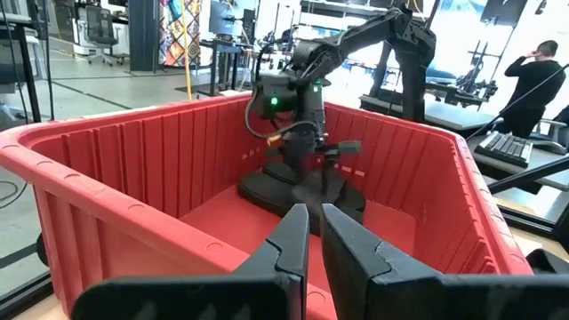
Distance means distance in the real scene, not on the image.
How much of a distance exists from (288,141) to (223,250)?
1.105ft

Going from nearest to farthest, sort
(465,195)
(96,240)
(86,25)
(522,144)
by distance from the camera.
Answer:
1. (96,240)
2. (465,195)
3. (522,144)
4. (86,25)

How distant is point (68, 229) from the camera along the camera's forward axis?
0.24 meters

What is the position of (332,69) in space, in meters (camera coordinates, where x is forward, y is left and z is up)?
(0.496, -0.078, 0.161)

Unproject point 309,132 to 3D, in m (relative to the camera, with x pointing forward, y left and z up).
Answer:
(0.484, -0.039, 0.050)

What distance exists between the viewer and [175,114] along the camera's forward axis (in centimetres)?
40.6

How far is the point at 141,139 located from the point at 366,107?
1069mm

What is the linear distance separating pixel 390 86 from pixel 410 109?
0.64 metres

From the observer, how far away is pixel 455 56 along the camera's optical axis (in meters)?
4.14

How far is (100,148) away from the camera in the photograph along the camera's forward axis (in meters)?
0.32

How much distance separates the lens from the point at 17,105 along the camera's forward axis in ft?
8.24

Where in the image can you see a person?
(533, 72)

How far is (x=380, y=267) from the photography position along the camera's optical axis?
60 mm

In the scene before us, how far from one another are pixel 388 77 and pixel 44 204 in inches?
50.96

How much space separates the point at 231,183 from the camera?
588 millimetres

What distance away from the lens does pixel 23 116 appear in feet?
8.02

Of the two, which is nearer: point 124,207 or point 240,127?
point 124,207

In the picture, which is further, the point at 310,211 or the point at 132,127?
the point at 310,211
